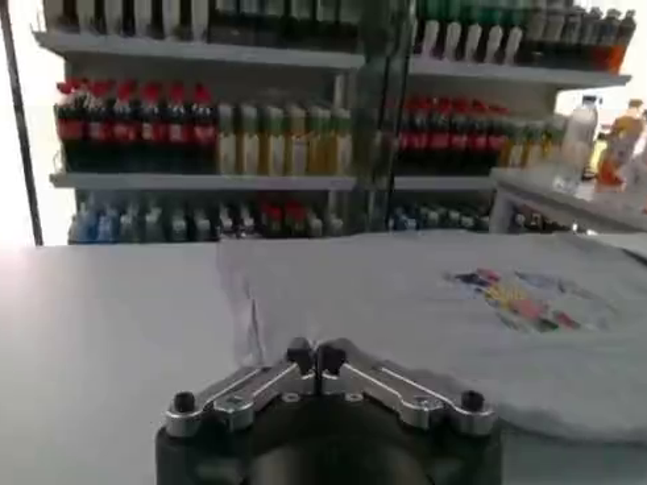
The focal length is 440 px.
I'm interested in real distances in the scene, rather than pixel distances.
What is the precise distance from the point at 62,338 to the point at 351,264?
32.3cm

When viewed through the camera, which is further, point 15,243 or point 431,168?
point 15,243

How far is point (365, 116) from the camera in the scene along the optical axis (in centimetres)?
131.7

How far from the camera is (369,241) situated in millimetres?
616

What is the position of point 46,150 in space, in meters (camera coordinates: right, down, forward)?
(-1.121, -0.372, 1.671)

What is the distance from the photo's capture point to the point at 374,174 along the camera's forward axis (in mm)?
1309

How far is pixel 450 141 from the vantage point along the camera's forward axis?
1.454 meters

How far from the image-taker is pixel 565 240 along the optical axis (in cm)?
70.2

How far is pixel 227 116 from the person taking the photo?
124.2 centimetres

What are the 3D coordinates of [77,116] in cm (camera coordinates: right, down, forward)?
(-66.6, -34.0, 112.3)

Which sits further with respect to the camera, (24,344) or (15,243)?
(15,243)

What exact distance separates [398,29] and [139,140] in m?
0.769

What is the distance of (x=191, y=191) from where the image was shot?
1.486 metres

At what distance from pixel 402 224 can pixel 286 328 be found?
47.03 inches

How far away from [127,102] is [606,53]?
61.88 inches

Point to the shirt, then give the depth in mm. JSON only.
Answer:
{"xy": [525, 316], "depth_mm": 454}

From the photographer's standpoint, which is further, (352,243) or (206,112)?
(206,112)

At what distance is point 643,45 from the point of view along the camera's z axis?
7.221 feet
